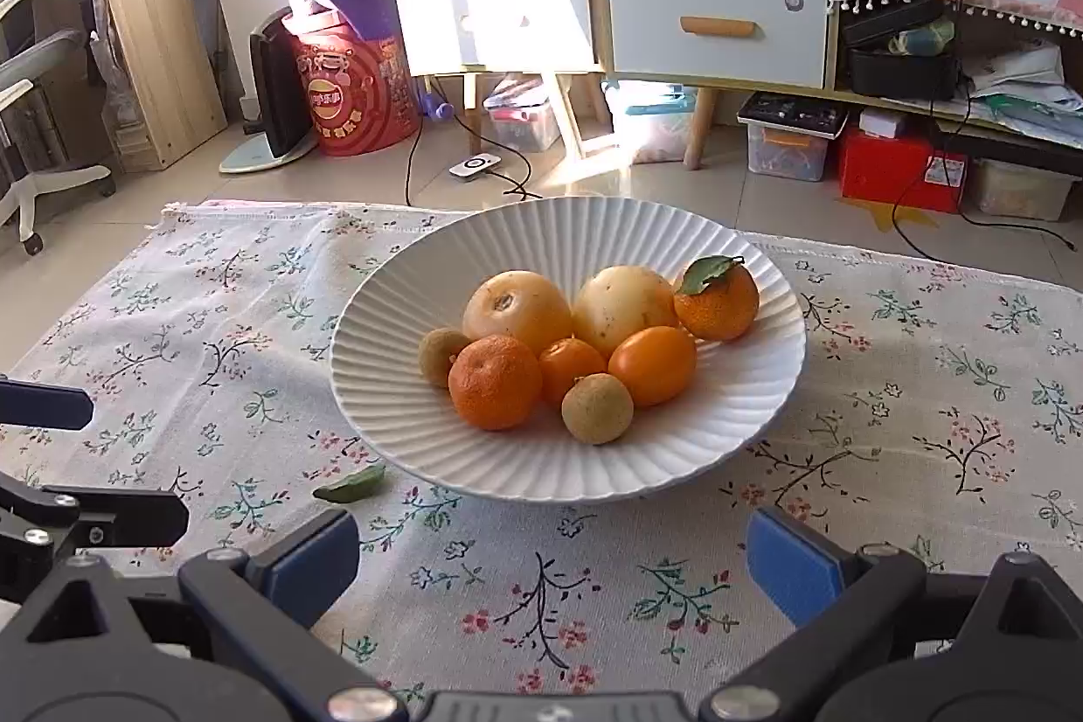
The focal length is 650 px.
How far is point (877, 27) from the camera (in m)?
0.816
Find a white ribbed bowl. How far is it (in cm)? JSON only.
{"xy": [419, 290], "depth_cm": 32.6}
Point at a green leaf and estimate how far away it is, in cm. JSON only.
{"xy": [705, 271], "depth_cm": 26.6}
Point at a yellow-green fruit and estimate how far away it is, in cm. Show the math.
Position in the image: (599, 408)
Opposite edges: (572, 435), (623, 384)
Size in the image = √((623 − 572)² + (435 − 384)²) = 72 px
Physical size ≈ 2.7 cm
Depth = focal length × physical size ÷ size in the image = 650 × 2.7 ÷ 72 = 24.4 cm
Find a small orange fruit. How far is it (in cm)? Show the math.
Position in the image: (652, 361)
Opposite edges: (634, 334), (680, 392)
Size in the image = √((680 − 634)² + (392 − 334)²) = 74 px
Physical size ≈ 3.0 cm
Depth = focal length × physical size ÷ size in the image = 650 × 3.0 ÷ 74 = 26.4 cm
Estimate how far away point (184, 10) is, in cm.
144.7
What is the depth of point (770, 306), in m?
0.285
